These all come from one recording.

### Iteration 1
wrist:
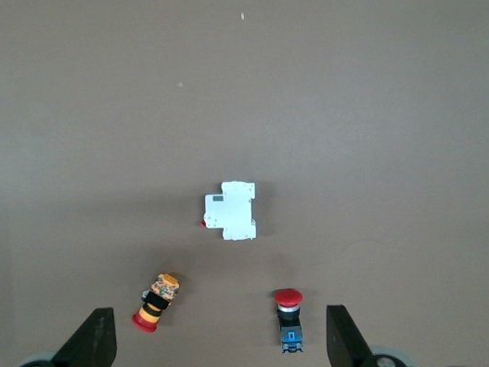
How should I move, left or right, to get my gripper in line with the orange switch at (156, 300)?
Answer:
Pretty sure it's left.
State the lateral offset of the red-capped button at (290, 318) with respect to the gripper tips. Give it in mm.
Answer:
My estimate is 77 millimetres right.
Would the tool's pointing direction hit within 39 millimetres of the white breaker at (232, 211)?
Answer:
Yes

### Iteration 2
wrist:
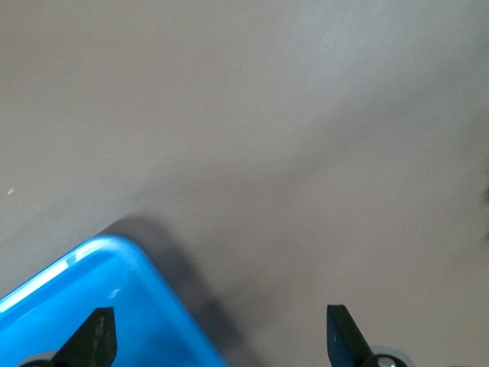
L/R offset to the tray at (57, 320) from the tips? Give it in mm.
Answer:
Close to 158 millimetres left.
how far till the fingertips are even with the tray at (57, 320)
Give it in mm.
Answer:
154 millimetres forward.
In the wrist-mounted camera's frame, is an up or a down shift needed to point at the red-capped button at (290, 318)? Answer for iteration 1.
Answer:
Direction: down.
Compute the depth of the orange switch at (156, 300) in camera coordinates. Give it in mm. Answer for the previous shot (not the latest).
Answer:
I'd estimate 493 millimetres.
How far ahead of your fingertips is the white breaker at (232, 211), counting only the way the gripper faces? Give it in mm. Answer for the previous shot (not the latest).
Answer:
Around 314 millimetres to go.
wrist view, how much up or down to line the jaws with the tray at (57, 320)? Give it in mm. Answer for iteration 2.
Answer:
It's 85 millimetres down.
